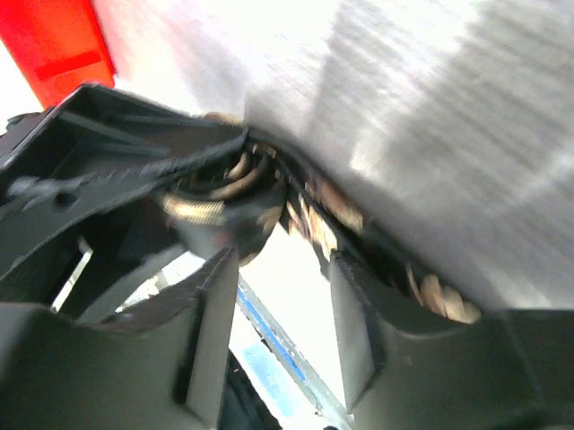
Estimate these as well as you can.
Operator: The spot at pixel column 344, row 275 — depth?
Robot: Approximately 11.1 cm.
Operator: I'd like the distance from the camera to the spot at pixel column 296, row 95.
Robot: Approximately 13.8 cm.
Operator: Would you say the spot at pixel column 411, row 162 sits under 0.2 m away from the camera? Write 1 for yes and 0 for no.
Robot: 1
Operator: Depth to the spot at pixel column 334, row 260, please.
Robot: Approximately 13.5 cm.
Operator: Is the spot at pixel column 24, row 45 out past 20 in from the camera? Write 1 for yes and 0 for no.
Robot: 0
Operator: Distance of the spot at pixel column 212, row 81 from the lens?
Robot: Approximately 19.0 cm.
